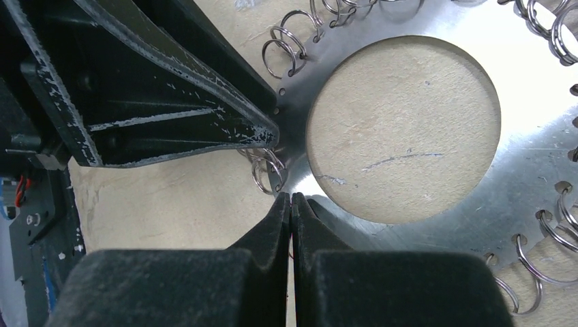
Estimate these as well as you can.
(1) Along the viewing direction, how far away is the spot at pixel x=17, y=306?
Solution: 0.309 meters.
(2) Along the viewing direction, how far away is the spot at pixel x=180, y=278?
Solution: 0.032 meters.
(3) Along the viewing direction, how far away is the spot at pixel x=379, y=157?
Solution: 0.141 meters.
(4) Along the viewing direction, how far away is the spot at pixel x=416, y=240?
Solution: 0.127 meters.
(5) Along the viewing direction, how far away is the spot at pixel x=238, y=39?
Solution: 0.194 meters.
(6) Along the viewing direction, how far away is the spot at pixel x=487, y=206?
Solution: 0.115 meters.
